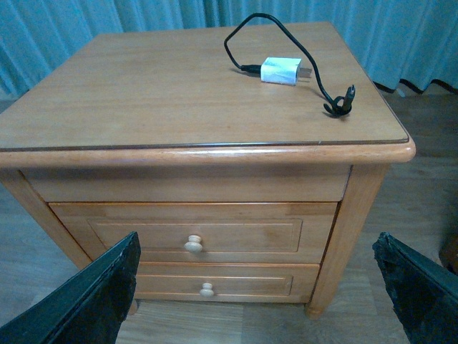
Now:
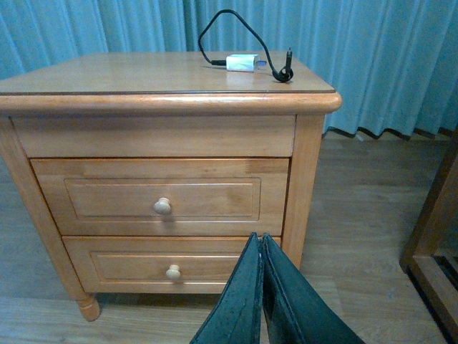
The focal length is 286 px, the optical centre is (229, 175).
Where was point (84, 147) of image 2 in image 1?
[103, 194]
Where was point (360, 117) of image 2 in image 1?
[403, 68]
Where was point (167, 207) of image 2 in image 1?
[199, 247]
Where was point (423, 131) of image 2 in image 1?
out of view
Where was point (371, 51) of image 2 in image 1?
out of view
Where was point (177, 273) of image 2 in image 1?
[210, 292]
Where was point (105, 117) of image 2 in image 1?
[123, 168]
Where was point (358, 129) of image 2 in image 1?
[399, 81]
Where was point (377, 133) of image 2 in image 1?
[422, 88]
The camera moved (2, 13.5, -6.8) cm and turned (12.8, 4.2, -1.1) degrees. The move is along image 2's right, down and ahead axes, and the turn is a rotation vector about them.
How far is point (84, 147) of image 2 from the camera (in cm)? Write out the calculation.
Same point in image 1: (103, 194)
Lens distortion: small
Corrected for the turn = (103, 194) rotated by (-12.8, -4.2, 1.1) degrees = (70, 259)
Shift in y = 259 - 147 = 112 px
Pixels from centre = 259 - 175 = 84 px
Depth = (focal length × move down - pixels from centre × move ahead) / shift = (286 × 13.5 - 84 × (-6.8)) / 112 = (3861 - (-571.2)) / 112 = 4432.2 / 112 = 39.6 cm
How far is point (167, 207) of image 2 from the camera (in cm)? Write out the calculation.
Same point in image 1: (199, 247)
Lens distortion: small
Corrected for the turn = (199, 247) rotated by (-12.8, -4.2, 1.1) degrees = (172, 321)
Shift in y = 321 - 207 = 114 px
Pixels from centre = 321 - 175 = 146 px
Depth = (focal length × move down - pixels from centre × move ahead) / shift = (286 × 13.5 - 146 × (-6.8)) / 114 = (3861 - (-992.8)) / 114 = 4853.8 / 114 = 42.6 cm
